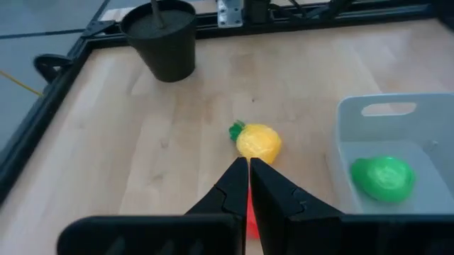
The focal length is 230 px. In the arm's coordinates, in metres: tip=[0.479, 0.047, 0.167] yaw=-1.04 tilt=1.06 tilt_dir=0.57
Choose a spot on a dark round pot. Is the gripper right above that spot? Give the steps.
Dark round pot: at (164, 47)
Where the gripper would land: (253, 253)
Offset right in the image ≈ -0.113 m
Offset up in the image ≈ 0.264 m
Image right, in the arm's axes = (cos(yaw), sin(yaw)) = (cos(-1.04), sin(-1.04)) = (0.506, -0.862)
Image up, in the arm's axes = (-sin(yaw), cos(yaw)) = (0.862, 0.506)
Move = offset right · image right + offset up · image up = -0.113 · (0.506, -0.862) + 0.264 · (0.862, 0.506) = (0.170, 0.231) m
New position = tip + move = (0.479, 0.047) + (0.170, 0.231) = (0.649, 0.278) m
Length of the move = √(0.170² + 0.231²) = 0.287 m
Lined up (within 0.02 m)? 0.287 ≥ 0.02, so no
